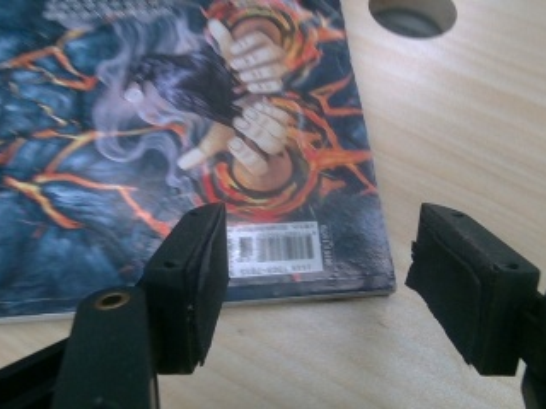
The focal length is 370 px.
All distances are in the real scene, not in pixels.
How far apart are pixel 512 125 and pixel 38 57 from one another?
23.5 centimetres

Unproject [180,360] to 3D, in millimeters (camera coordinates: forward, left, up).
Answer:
(71, 18, -30)

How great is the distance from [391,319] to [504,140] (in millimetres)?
103

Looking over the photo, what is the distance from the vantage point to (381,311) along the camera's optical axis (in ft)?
0.45

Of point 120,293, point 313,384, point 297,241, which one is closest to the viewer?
point 120,293

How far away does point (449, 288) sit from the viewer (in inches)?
3.22

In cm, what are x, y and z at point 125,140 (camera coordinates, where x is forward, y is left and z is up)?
(16.6, 6.5, 2.8)

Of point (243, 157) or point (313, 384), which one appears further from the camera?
point (243, 157)

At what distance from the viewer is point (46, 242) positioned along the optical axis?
0.475ft

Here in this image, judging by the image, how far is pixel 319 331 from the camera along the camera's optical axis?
0.441 ft

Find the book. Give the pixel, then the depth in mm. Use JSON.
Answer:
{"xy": [139, 128], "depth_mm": 168}

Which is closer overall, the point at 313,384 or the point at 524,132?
the point at 313,384

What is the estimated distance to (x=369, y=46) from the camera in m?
0.19

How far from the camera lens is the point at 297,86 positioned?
0.18 metres

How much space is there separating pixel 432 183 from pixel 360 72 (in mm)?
69

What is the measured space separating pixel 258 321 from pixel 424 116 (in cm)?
12.2

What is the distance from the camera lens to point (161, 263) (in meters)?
0.07

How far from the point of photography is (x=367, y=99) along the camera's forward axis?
0.18m
